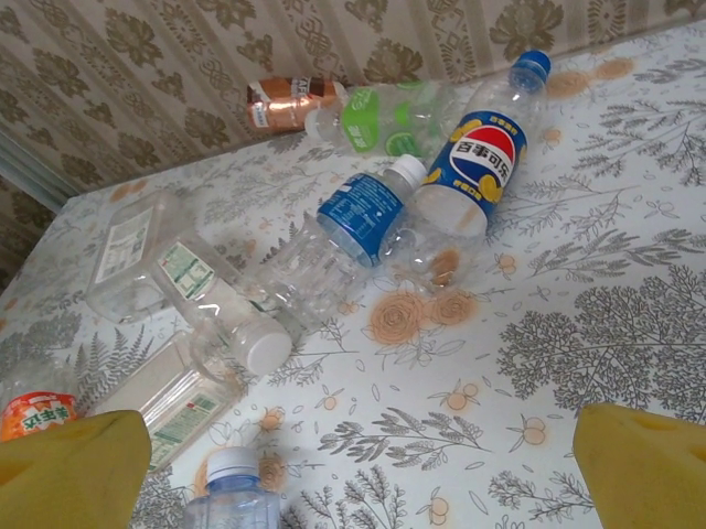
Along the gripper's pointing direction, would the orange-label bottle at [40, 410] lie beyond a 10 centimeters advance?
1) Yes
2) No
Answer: 1
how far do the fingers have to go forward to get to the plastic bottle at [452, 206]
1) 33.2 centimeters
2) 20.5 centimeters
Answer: 2
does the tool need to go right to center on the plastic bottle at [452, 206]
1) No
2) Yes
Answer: 2
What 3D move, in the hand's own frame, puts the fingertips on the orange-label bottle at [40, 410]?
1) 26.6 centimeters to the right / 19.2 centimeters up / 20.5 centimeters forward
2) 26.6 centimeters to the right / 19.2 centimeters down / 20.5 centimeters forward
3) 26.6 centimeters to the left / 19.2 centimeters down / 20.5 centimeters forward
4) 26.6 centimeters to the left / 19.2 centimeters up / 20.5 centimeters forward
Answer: 3
